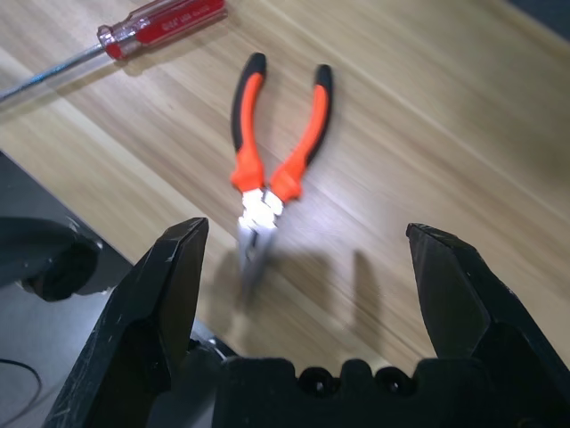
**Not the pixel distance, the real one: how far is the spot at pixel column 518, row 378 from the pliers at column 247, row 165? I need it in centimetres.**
18.0 cm

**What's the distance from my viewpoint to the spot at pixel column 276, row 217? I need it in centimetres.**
23.1 cm

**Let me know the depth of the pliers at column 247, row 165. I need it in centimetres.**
22.5 cm

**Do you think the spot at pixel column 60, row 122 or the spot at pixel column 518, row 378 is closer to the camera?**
the spot at pixel column 518, row 378

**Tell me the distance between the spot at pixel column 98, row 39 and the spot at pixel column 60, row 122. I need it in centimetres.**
6.8 cm

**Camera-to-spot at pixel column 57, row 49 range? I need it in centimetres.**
25.9 cm

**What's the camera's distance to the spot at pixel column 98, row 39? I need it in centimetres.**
26.0 cm

